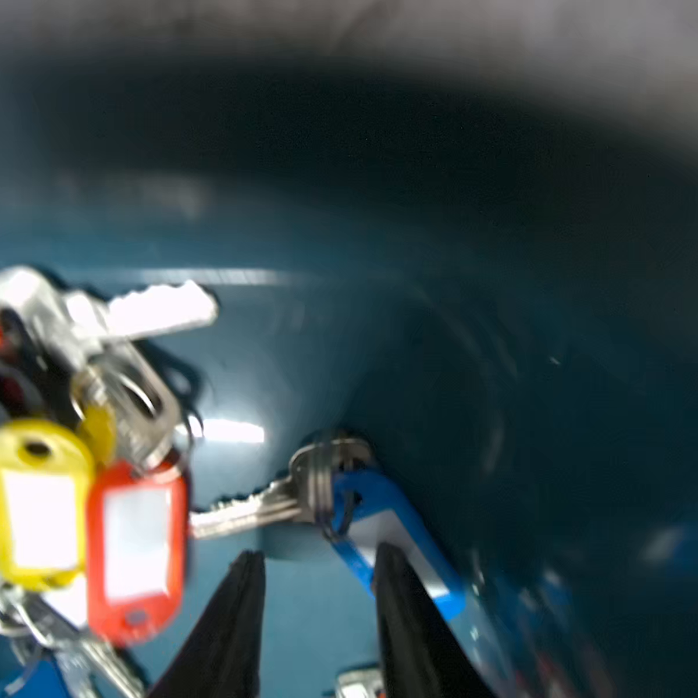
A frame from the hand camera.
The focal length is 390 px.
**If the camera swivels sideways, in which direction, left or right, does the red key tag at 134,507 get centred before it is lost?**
Left

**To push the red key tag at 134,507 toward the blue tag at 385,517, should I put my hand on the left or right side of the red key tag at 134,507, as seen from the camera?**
Left

